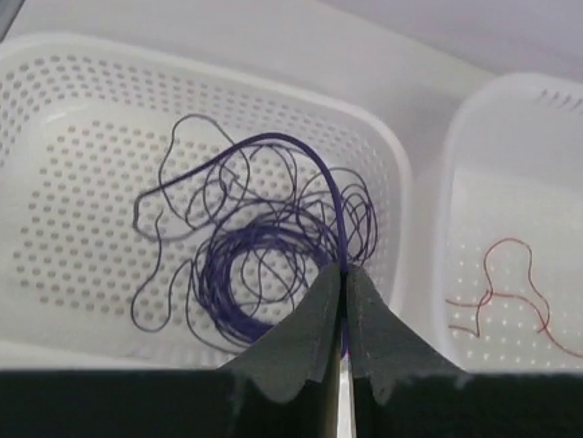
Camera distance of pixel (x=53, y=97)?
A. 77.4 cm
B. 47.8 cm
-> B.
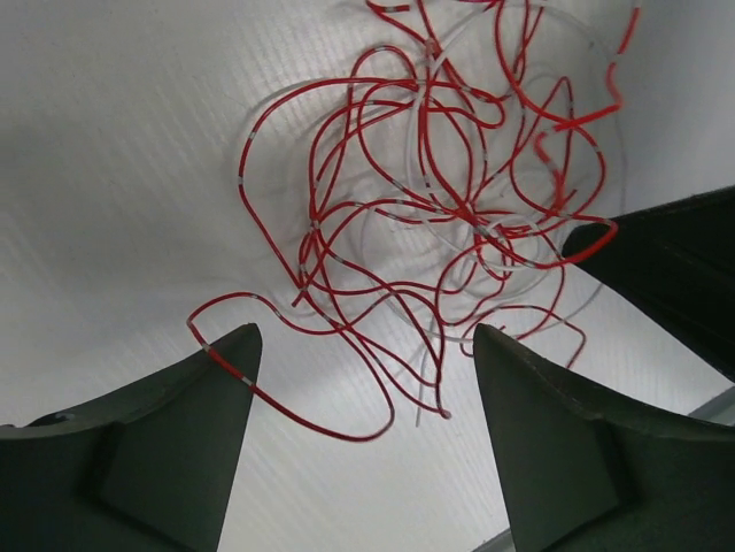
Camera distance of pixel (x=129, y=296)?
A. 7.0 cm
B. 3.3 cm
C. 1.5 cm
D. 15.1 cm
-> D.
